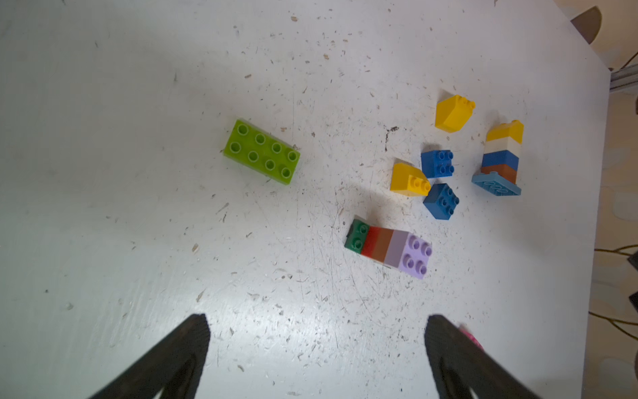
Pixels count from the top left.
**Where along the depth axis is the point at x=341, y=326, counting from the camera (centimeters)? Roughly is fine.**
24

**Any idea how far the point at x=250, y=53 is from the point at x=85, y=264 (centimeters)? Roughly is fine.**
21

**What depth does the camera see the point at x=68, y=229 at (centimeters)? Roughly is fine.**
16

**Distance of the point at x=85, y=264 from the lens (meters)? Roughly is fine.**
0.16

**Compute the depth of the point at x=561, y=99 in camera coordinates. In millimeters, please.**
445

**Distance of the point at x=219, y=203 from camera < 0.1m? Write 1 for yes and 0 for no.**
0

